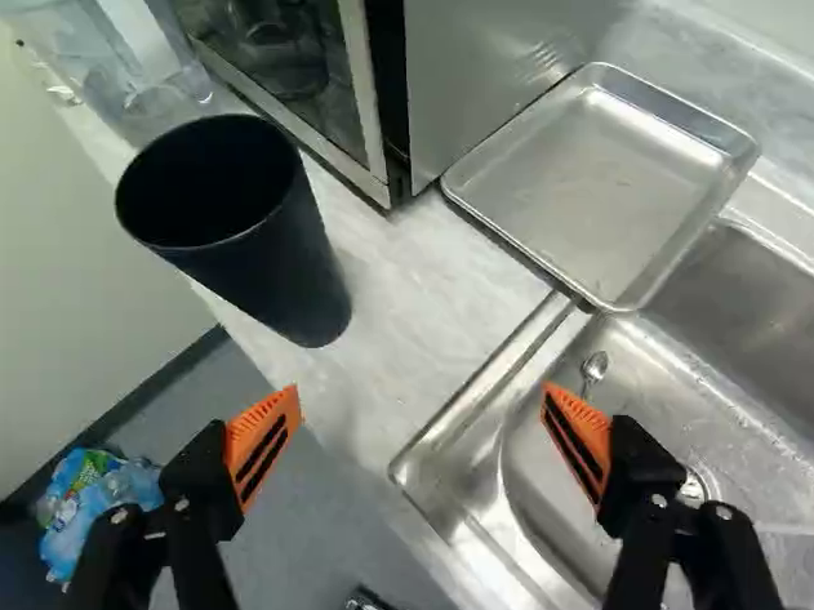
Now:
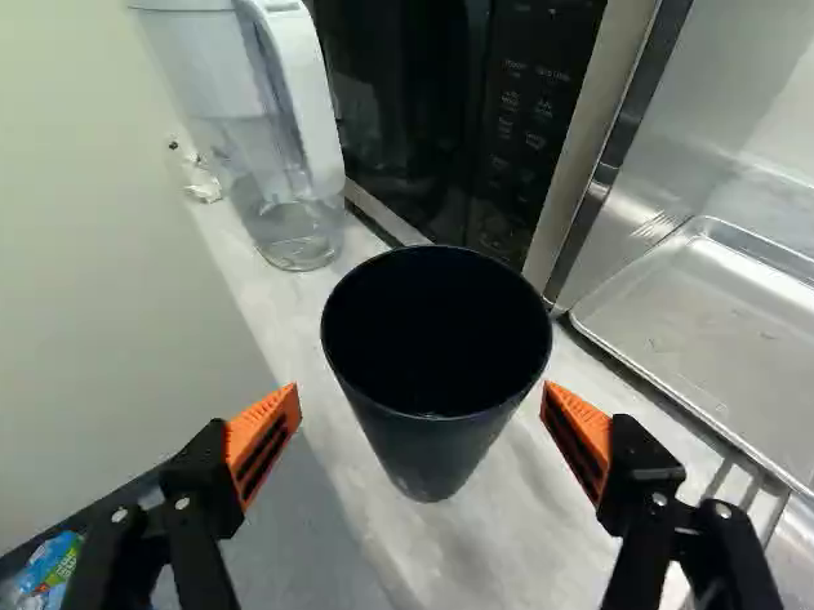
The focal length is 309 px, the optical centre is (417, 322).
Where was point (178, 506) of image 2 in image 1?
on the gripper
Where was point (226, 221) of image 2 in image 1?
[94, 120]
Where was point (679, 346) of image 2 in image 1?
[540, 201]
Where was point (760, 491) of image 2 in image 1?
[576, 311]
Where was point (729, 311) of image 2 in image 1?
[597, 163]
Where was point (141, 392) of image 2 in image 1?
[95, 319]
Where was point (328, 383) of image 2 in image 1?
hidden
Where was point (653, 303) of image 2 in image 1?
[528, 163]
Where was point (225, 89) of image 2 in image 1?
out of view
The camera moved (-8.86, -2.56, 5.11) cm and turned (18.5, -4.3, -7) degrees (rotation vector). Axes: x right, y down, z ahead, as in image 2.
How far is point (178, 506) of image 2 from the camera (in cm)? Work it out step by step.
In image 1: it moves with the camera, so can't triangulate
Depth ≈ 10.1 cm
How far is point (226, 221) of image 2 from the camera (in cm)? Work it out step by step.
In image 1: (94, 120)
Lens distortion: too large to triangulate
Depth ≈ 45.8 cm
